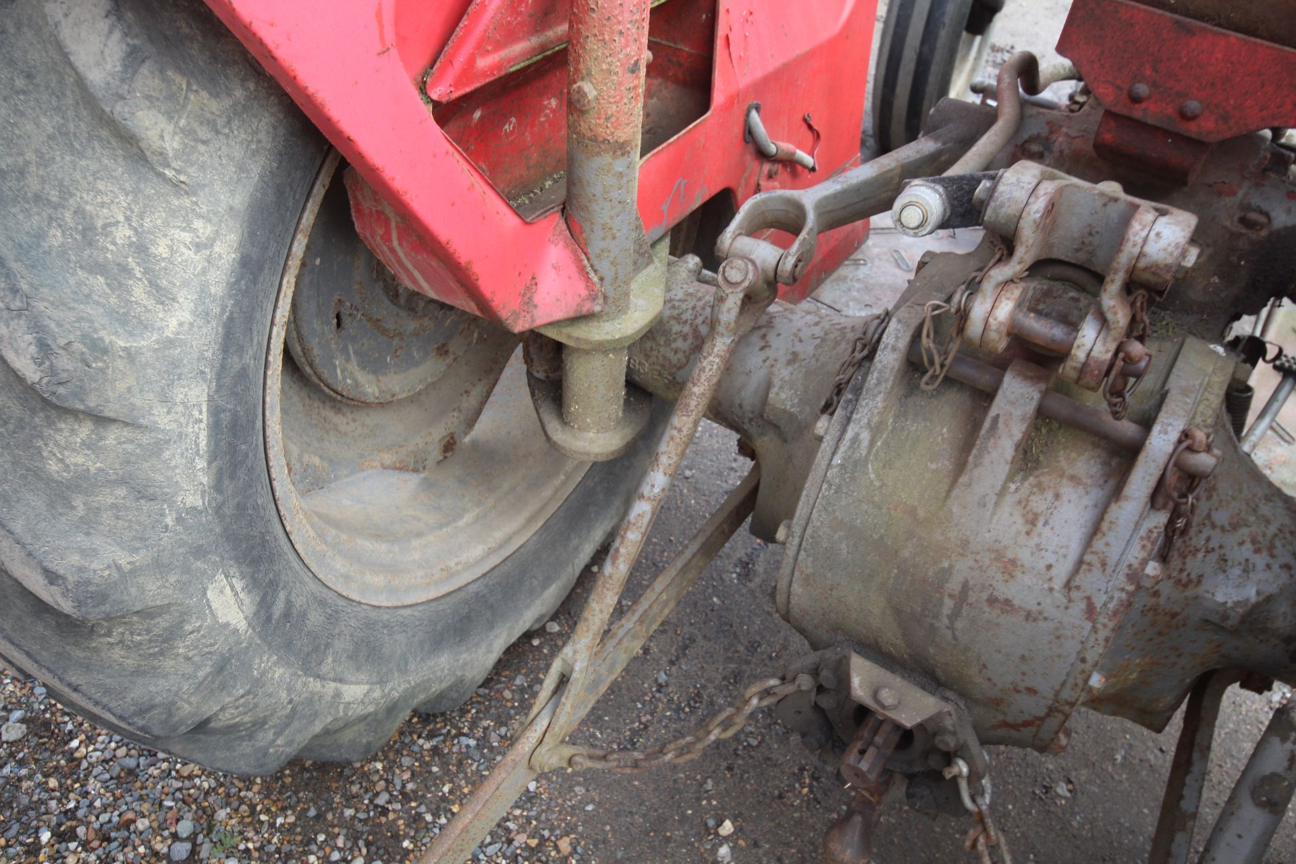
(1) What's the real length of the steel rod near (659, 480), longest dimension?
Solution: 52 cm
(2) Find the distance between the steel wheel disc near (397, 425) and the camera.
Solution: 161 cm
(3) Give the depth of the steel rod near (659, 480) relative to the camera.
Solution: 135 cm
